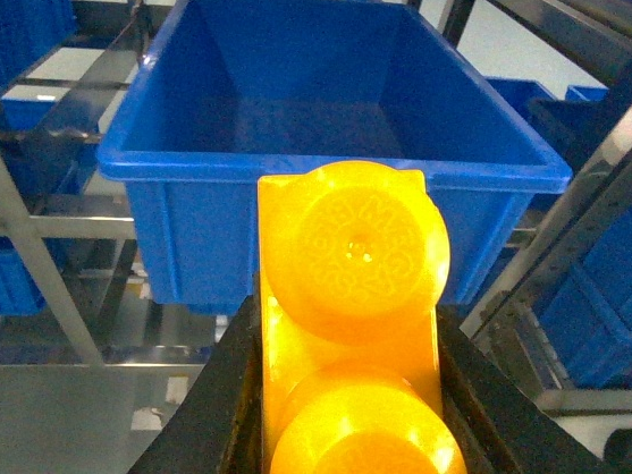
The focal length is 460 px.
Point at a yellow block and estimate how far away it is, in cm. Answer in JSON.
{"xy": [357, 270], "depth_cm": 6.6}
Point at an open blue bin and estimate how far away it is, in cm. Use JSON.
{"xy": [319, 111], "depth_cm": 77.6}
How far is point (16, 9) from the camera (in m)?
0.80
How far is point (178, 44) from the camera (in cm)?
55.6
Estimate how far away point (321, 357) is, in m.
0.07
